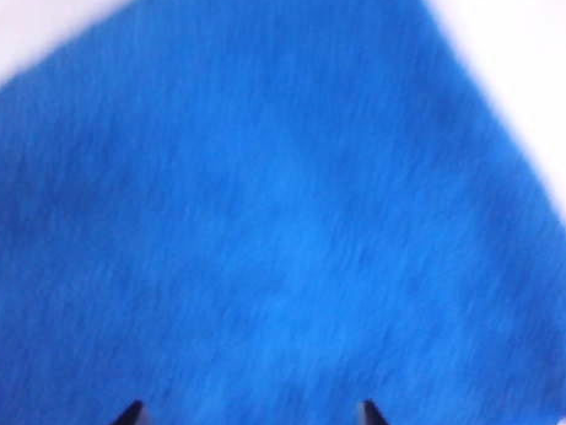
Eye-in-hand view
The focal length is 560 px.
What's the distance from my viewpoint to the spot at (281, 408)?

5.9 inches.

Depth of the spot at (210, 378) from the viewer?

5.9 inches.

Depth to the spot at (409, 204), please.

5.8 inches.

Between the spot at (203, 315) and the spot at (300, 200), what's the distance?

1.5 inches.

Based on this photo, what's the distance between the spot at (409, 204) and the spot at (281, 408)?

2.5 inches.

Tell me how far into the scene the spot at (558, 313) sits, measured from the camera.

5.9 inches.

